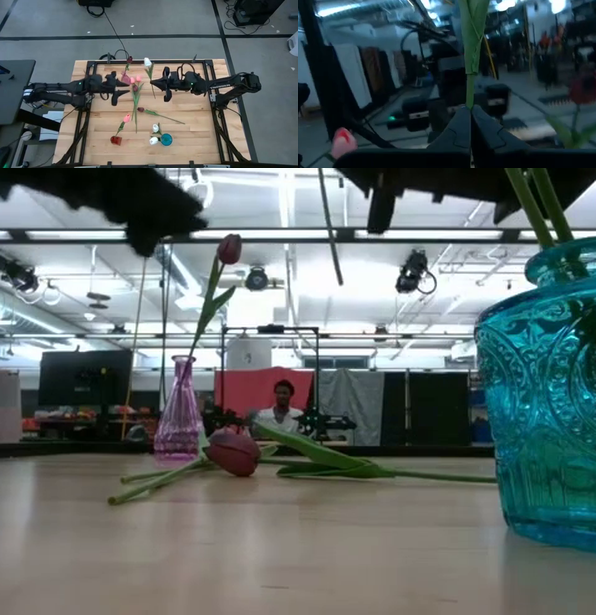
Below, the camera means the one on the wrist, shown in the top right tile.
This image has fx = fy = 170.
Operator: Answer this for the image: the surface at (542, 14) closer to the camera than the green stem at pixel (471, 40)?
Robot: No.
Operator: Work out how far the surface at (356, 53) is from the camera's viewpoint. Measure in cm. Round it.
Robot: About 386 centimetres.
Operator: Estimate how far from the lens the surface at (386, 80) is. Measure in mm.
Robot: About 4905 millimetres.
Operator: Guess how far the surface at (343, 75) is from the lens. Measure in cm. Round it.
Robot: About 353 centimetres.
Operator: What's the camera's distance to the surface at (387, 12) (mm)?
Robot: About 4564 millimetres.
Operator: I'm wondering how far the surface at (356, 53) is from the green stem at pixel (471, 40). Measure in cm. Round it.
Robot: About 430 centimetres.
